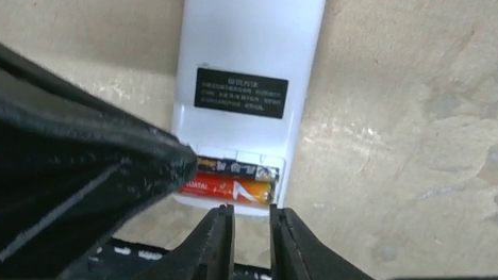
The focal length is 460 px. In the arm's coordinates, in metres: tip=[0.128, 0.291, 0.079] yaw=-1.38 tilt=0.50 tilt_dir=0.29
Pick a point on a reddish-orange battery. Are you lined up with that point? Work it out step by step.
Reddish-orange battery: pixel (238, 191)
Where the gripper would land: (261, 156)
Error right in the picture: about -0.011 m
Error up in the picture: about -0.018 m
Picture right, in the arm's axes = (cos(yaw), sin(yaw)) = (cos(-1.38), sin(-1.38)) = (0.190, -0.982)
Picture up, in the arm's axes = (-sin(yaw), cos(yaw)) = (0.982, 0.190)
Move = error right * picture right + error up * picture up = -0.011 * (0.190, -0.982) + (-0.018) * (0.982, 0.190) = (-0.020, 0.007) m
Target = tip + move = (0.128, 0.291) + (-0.020, 0.007) = (0.108, 0.298) m
Distance to move = sqrt((-0.020)^2 + 0.007^2) = 0.021 m
Lined up (within 0.02 m)? 0.021 >= 0.02, so no
